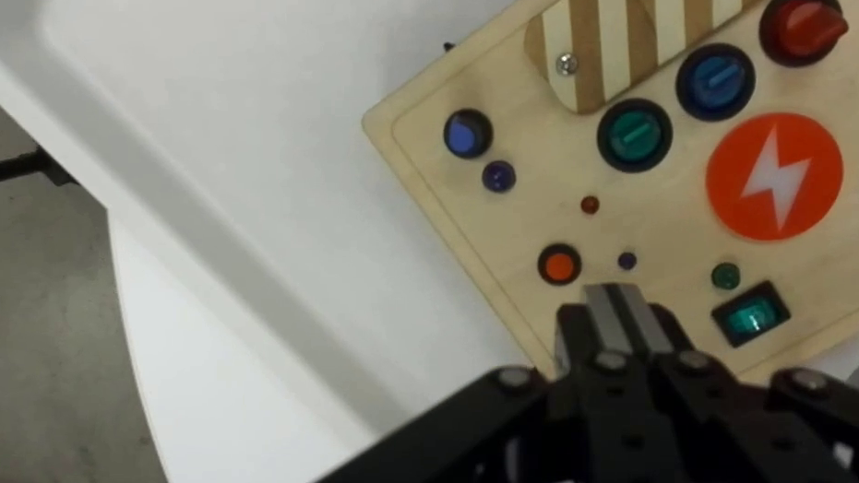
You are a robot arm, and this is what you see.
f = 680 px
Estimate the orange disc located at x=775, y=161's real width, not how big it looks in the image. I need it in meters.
0.039

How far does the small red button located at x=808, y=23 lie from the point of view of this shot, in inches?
7.1

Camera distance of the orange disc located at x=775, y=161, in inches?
7.8

